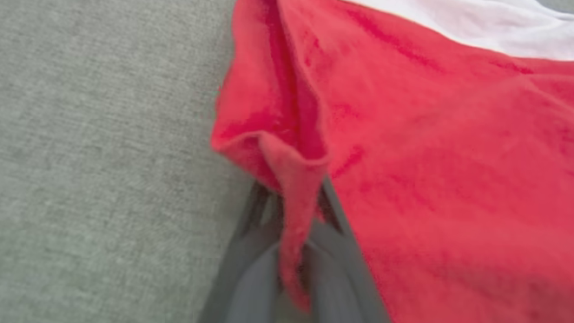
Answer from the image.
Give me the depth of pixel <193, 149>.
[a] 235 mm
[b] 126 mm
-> [b]
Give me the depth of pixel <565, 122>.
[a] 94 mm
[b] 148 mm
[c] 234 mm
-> [b]
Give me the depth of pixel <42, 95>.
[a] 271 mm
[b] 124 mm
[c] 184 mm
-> [b]
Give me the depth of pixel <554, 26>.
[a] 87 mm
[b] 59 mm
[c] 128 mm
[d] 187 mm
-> [d]
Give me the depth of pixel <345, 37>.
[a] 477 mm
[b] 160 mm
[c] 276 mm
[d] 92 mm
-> [b]
